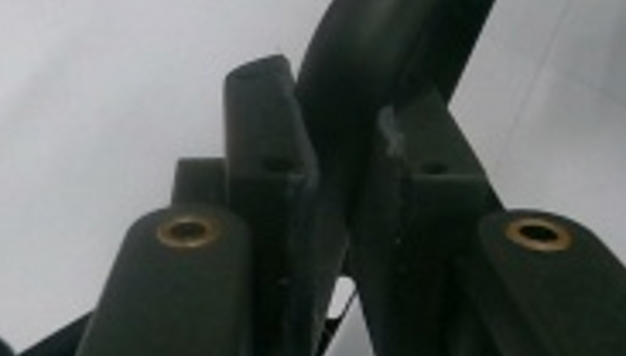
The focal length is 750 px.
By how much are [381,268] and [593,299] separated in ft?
0.10

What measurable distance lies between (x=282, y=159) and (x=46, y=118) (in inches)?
9.49

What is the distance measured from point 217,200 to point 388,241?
0.02 m

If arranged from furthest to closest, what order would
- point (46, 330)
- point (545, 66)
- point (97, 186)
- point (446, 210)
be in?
point (545, 66), point (97, 186), point (46, 330), point (446, 210)

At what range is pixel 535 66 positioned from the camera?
1.269 ft

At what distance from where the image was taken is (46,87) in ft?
1.03

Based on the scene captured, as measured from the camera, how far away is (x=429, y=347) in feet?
0.31

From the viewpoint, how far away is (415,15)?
10.6 centimetres

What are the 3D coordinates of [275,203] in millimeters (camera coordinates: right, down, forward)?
(-5, 3, 87)

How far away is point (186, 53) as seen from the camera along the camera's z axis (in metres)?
0.34

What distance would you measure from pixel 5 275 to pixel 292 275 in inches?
8.17

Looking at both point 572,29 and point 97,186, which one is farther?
point 572,29

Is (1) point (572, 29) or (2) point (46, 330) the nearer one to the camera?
(2) point (46, 330)

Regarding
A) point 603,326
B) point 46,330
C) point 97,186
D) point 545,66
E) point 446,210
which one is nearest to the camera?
point 603,326

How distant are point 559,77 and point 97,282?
0.826ft

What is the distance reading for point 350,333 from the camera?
282 mm

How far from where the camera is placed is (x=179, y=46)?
342 millimetres

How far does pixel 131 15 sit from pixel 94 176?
9.1cm

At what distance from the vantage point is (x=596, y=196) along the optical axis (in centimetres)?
34.7

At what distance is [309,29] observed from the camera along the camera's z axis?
36.6 cm

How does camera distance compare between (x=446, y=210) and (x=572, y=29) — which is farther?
(x=572, y=29)

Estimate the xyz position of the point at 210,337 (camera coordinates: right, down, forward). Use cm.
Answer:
(-0.9, 1.4, 6.6)

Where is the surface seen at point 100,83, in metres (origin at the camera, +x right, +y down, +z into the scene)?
(-0.093, -0.041, 0.321)
